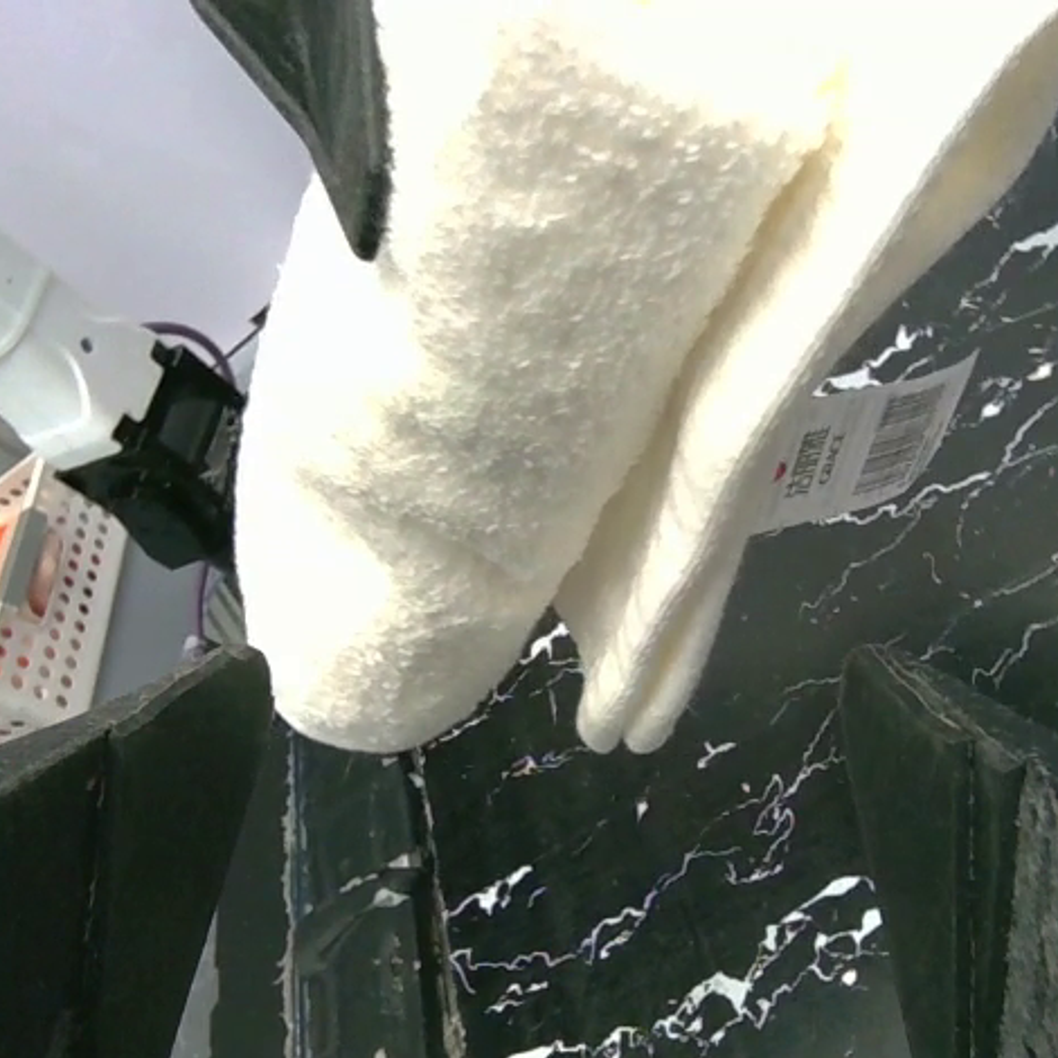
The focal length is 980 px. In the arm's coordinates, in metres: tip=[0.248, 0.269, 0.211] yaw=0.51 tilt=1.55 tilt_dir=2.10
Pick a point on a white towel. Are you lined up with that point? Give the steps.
White towel: pixel (960, 73)
Where the gripper would land if lowered vertically: (934, 962)
Error right in the image ~ 0.079 m
Error up in the image ~ 0.006 m
Image right, in the arm's axes = (cos(yaw), sin(yaw)) = (cos(0.51), sin(0.51)) = (0.873, 0.488)
Image up, in the arm's axes = (-sin(yaw), cos(yaw)) = (-0.488, 0.873)
Move = error right * image right + error up * image up = 0.079 * (0.873, 0.488) + 0.006 * (-0.488, 0.873) = (0.066, 0.044) m
New position = tip + move = (0.248, 0.269) + (0.066, 0.044) = (0.314, 0.313) m
Distance to move = sqrt(0.066**2 + 0.044**2) = 0.079 m
Lined up (within 0.02 m)? 0.079 >= 0.02, so no
